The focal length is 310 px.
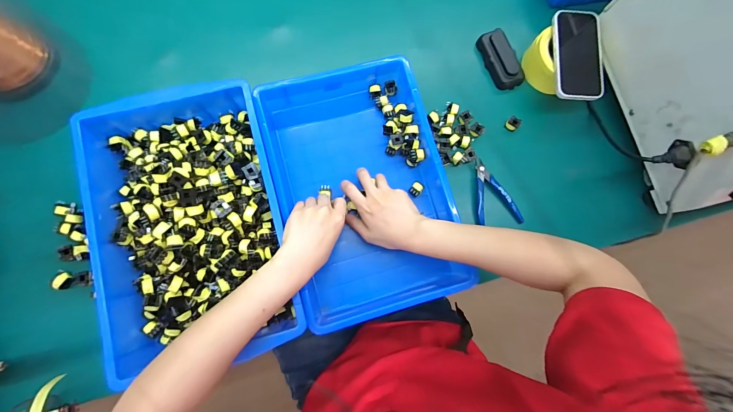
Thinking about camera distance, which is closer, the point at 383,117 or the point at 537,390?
the point at 537,390

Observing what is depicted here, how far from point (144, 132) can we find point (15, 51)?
229 mm

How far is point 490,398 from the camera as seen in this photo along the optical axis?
275mm

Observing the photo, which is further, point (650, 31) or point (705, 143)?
point (650, 31)

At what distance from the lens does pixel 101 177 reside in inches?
16.57

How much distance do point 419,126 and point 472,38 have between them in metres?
0.236

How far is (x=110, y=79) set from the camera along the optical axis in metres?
0.519

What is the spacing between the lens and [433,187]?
0.502 meters

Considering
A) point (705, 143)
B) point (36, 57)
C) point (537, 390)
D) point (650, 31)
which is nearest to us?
point (537, 390)

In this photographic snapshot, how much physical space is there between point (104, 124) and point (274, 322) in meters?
0.368

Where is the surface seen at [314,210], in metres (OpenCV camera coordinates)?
(-0.068, 0.006, 0.407)

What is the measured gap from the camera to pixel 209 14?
1.779 feet

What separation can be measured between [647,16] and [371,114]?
41.1cm

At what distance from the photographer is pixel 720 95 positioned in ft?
1.257

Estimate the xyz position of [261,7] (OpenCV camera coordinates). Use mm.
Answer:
(-190, -357, 564)

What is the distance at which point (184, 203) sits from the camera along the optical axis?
383mm

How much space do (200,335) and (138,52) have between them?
48.6 centimetres

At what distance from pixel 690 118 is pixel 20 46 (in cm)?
95.7

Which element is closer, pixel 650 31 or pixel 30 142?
pixel 650 31

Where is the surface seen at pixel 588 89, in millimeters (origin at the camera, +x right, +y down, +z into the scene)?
(366, -193, 517)

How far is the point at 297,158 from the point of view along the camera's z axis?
1.663ft

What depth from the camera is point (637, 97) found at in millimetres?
488

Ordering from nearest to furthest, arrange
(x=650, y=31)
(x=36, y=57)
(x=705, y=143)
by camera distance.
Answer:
(x=705, y=143), (x=650, y=31), (x=36, y=57)
